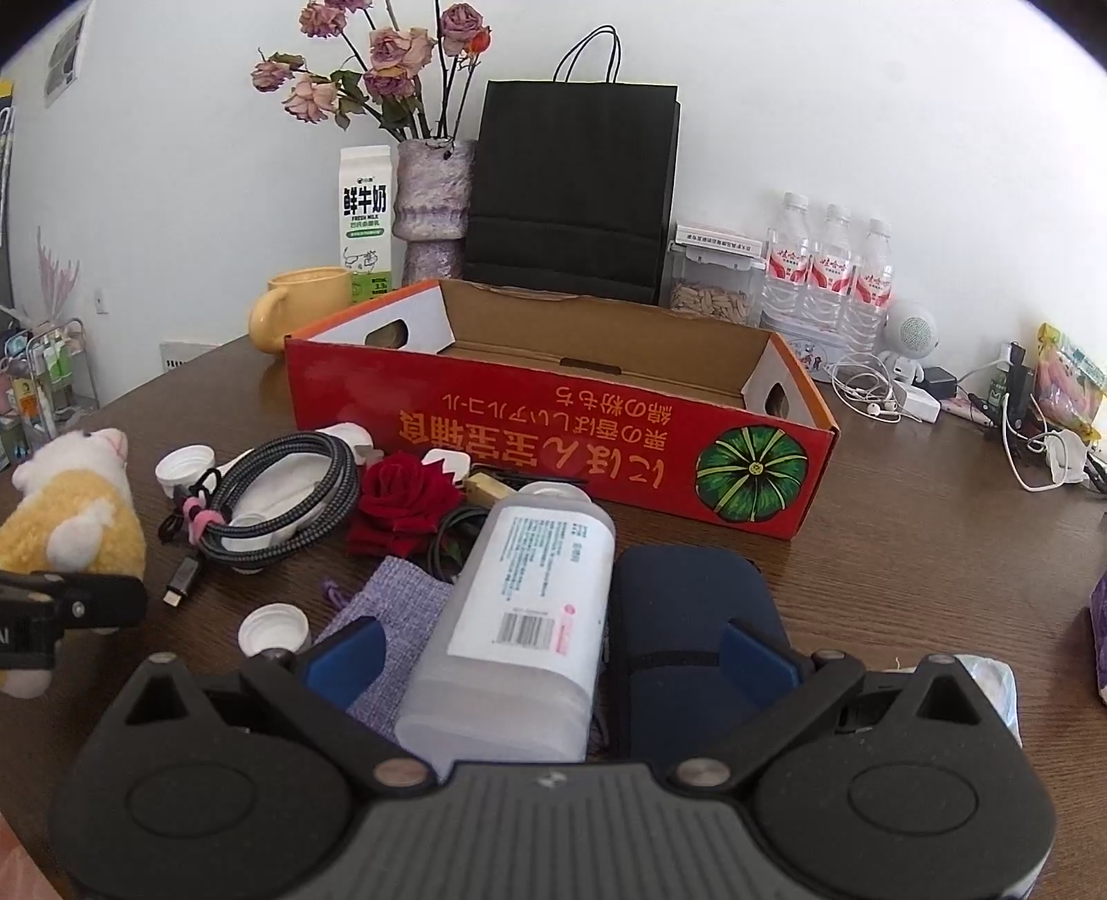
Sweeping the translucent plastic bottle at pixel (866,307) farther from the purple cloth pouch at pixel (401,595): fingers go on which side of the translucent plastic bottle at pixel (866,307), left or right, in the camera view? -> left
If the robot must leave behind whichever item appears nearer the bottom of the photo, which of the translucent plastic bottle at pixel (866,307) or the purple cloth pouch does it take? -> the translucent plastic bottle
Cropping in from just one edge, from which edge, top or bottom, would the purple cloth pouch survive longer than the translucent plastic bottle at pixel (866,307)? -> top
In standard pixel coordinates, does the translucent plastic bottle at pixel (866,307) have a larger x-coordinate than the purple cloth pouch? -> yes
